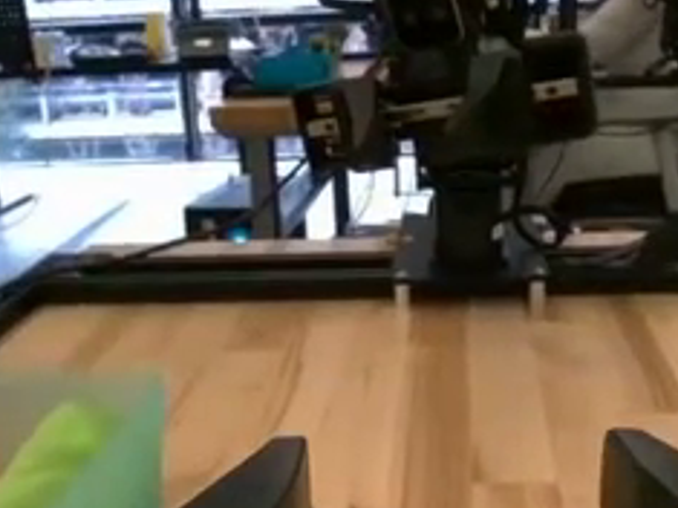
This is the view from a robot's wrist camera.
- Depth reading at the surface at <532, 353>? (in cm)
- 61.5cm
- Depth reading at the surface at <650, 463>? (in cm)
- 9.3cm
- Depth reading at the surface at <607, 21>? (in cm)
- 196.2cm
